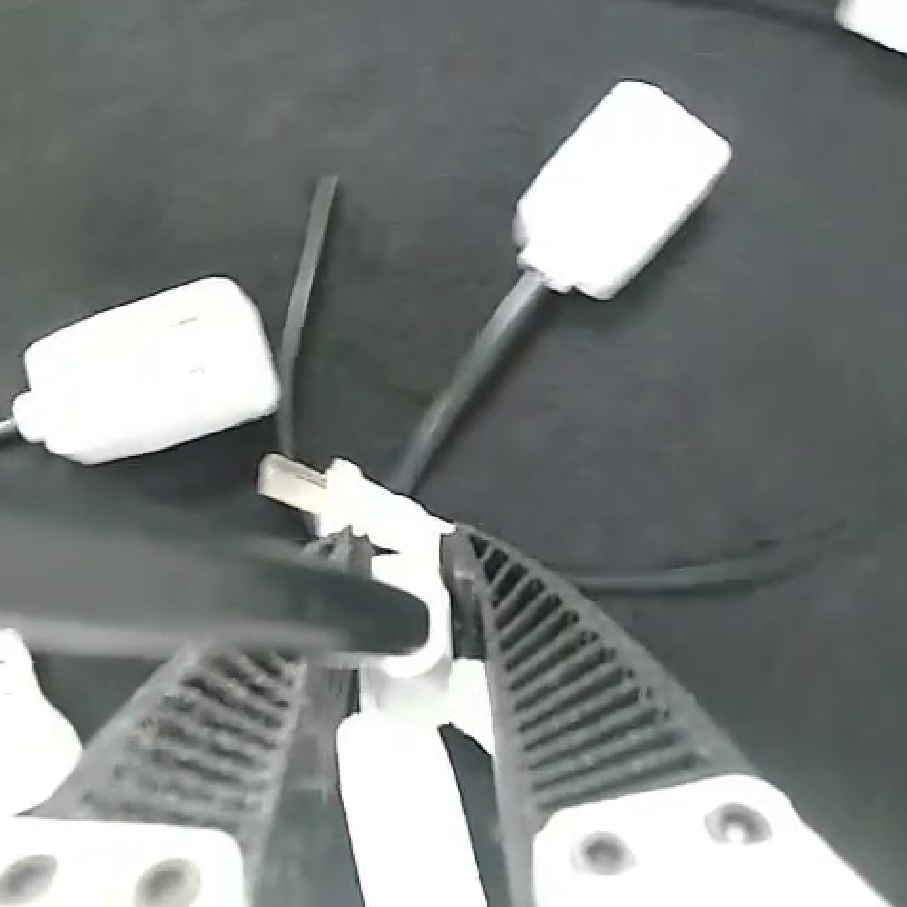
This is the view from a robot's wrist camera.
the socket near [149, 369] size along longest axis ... 60 mm
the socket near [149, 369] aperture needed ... 33 mm
